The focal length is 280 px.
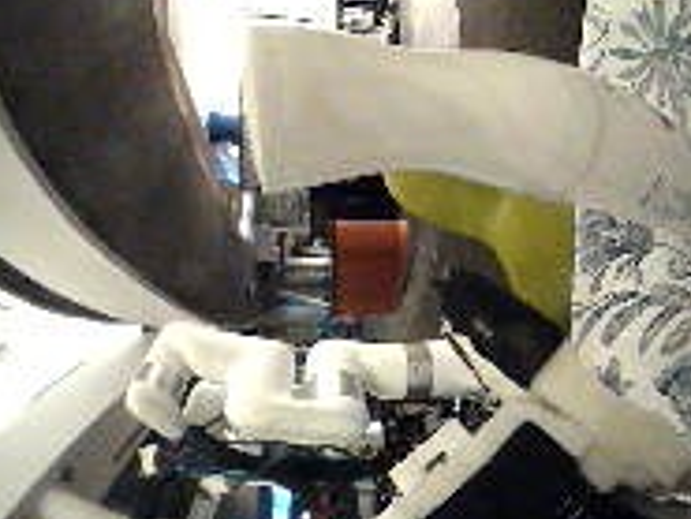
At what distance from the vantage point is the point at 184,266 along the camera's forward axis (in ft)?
8.854

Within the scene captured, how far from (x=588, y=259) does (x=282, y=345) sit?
0.414 metres

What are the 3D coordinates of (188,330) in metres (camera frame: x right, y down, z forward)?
(-0.255, 0.114, 0.415)

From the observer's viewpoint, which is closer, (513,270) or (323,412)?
(323,412)

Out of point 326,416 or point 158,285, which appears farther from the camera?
point 158,285

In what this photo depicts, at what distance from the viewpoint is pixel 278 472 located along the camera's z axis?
0.314m

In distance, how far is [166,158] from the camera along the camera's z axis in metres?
2.195

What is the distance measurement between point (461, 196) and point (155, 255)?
242.5cm

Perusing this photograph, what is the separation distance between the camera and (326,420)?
13.30 inches

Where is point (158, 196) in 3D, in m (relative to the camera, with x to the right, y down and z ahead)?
(-1.614, -0.561, 2.153)

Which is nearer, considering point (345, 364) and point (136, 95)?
point (345, 364)

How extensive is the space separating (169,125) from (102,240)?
127.4cm

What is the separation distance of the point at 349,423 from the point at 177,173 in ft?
9.293

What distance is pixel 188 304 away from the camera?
281.4 cm

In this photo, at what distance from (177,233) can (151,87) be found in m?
1.362

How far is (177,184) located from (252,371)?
269.6cm

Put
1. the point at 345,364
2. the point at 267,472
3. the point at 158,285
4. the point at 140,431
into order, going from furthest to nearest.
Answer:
1. the point at 140,431
2. the point at 158,285
3. the point at 345,364
4. the point at 267,472

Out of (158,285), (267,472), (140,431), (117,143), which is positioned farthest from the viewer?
(140,431)

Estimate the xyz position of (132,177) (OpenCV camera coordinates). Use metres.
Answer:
(-1.594, -0.630, 1.770)

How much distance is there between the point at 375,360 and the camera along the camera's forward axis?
433 millimetres

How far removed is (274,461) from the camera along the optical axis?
31.7 centimetres

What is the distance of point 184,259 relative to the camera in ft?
8.830

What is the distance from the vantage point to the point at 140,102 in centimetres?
168.4
